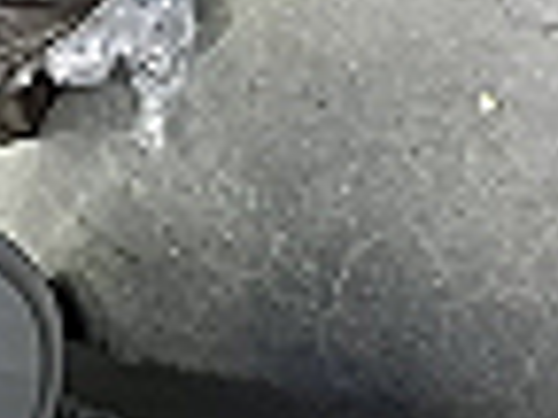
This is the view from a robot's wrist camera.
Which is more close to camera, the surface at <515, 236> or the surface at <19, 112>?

The surface at <515, 236>

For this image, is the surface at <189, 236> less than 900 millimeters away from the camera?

Yes

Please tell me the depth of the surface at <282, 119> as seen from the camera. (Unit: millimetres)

462 millimeters

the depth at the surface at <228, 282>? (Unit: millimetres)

535 millimeters

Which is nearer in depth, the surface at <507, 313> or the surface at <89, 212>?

The surface at <507, 313>

